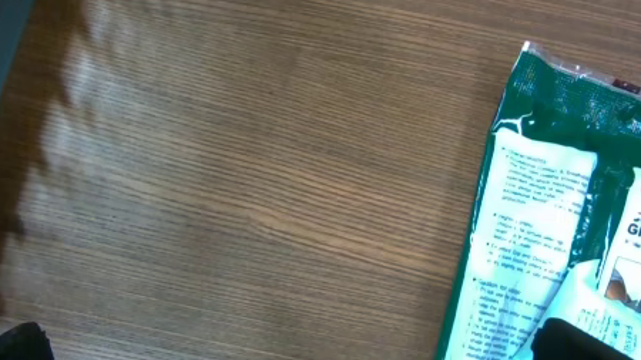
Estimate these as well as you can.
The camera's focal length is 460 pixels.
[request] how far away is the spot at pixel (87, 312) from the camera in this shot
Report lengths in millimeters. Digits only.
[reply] 225
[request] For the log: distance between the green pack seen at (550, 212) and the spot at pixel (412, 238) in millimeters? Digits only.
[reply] 68
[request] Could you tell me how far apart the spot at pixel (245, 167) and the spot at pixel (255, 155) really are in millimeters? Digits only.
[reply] 8
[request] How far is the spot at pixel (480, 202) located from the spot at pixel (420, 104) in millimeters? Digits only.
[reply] 59
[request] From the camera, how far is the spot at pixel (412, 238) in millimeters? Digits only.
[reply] 242
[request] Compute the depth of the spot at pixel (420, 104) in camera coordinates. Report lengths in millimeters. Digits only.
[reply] 249
